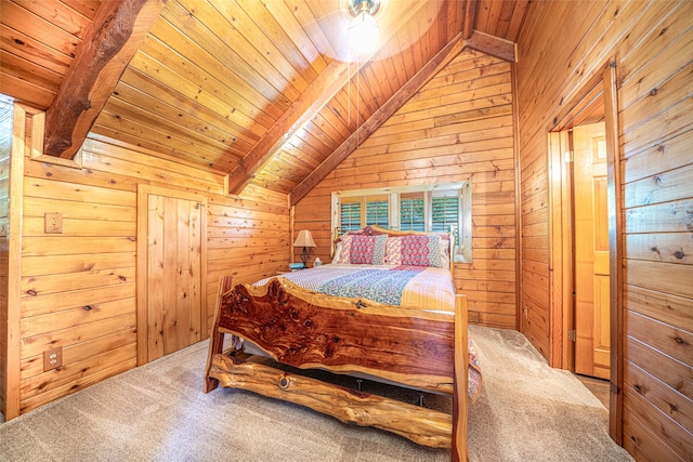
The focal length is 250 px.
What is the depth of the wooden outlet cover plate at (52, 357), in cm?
162.6
